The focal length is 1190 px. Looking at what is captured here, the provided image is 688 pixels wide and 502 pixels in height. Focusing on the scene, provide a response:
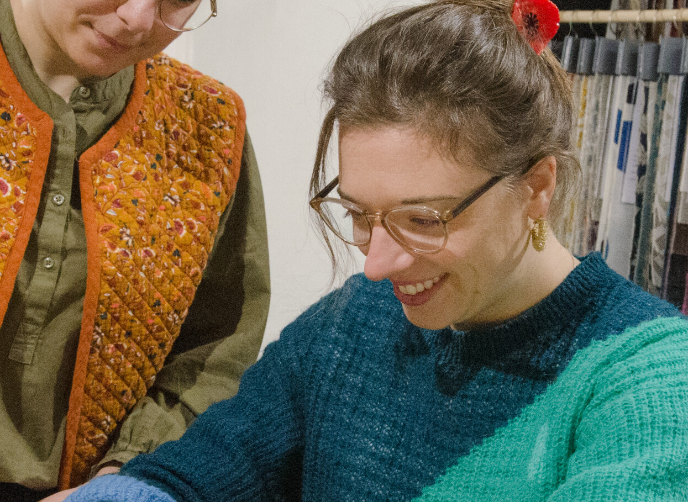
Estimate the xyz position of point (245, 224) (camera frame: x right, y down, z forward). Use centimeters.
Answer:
(-12, -3, 148)

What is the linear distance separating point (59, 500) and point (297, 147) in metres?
1.31

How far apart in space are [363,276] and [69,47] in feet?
1.34

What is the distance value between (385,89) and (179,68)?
467mm

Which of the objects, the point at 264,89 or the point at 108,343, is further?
the point at 264,89

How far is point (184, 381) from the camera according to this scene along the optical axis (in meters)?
1.42

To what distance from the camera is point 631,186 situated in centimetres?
205

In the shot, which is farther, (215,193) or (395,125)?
(215,193)

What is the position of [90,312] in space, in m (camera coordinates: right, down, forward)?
(-0.28, 0.07, 1.29)

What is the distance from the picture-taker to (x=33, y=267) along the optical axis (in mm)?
1283

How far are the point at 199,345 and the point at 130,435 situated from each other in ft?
0.53

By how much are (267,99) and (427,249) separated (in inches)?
58.5

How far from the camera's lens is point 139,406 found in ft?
4.55

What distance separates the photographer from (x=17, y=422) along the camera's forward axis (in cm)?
131

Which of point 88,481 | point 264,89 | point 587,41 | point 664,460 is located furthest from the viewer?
point 264,89

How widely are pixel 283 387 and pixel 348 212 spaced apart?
261 mm

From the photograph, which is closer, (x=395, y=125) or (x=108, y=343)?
(x=395, y=125)

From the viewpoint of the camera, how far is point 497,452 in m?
1.11

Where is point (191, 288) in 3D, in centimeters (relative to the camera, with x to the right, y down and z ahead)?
(-18, 4, 140)

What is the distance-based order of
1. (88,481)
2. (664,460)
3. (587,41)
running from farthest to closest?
(587,41) > (88,481) > (664,460)

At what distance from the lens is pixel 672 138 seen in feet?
6.58

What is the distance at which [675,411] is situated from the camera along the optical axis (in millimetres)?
980

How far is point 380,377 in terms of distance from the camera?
1.22 m
